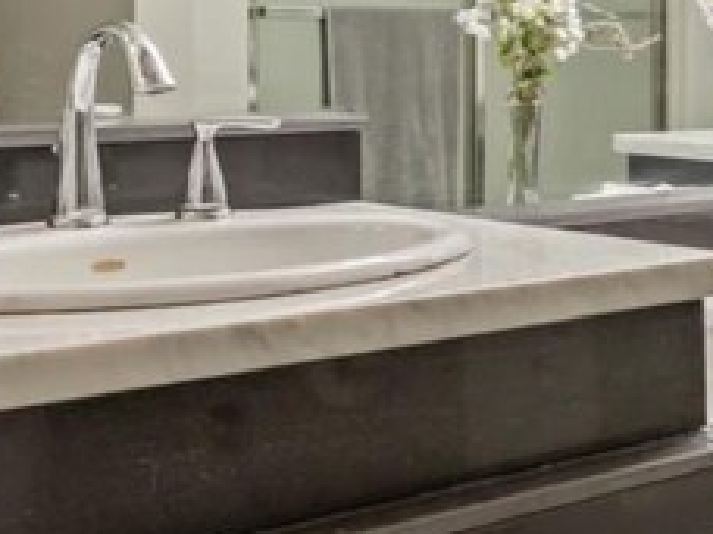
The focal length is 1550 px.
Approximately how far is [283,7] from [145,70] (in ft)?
1.16

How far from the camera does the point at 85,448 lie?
96 centimetres

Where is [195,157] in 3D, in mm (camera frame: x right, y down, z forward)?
(-158, -110, 1575)

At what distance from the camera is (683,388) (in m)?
1.23

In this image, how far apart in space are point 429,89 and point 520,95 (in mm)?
140

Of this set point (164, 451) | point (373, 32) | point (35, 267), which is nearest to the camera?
point (164, 451)

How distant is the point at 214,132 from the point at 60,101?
0.15 metres

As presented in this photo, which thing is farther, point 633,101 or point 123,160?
point 633,101

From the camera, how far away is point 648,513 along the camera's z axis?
115 cm

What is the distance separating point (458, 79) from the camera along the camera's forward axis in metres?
1.90

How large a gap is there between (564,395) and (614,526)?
103 millimetres

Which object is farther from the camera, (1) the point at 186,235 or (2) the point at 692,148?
(2) the point at 692,148

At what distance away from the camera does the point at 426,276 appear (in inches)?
45.4

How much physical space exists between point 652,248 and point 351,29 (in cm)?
65

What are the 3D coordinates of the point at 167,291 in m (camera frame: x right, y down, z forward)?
(-0.12, 0.02, 1.06)

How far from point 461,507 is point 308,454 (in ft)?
0.38

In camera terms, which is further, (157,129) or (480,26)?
(480,26)

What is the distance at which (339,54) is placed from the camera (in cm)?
181

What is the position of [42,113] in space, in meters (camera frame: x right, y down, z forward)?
(-0.31, -0.15, 1.59)

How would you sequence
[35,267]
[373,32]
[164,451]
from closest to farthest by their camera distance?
1. [164,451]
2. [35,267]
3. [373,32]

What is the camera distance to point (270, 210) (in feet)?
5.47

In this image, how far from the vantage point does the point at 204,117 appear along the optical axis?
5.51 ft

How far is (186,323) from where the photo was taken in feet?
3.25
